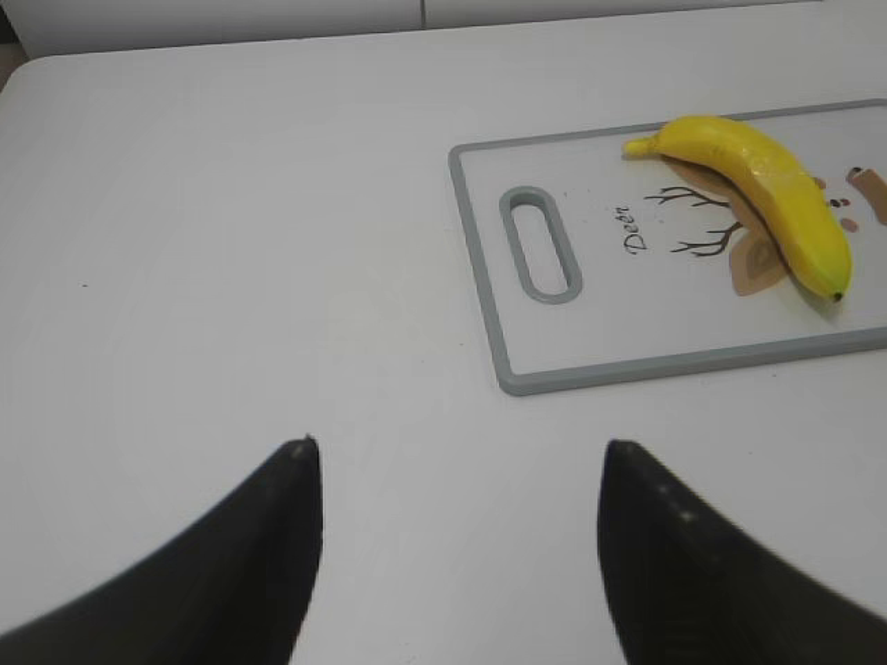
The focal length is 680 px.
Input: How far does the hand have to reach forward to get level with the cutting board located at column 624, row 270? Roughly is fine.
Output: 13in
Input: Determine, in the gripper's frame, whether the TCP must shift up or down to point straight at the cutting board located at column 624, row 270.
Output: down
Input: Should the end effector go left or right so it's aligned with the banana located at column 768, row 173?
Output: right
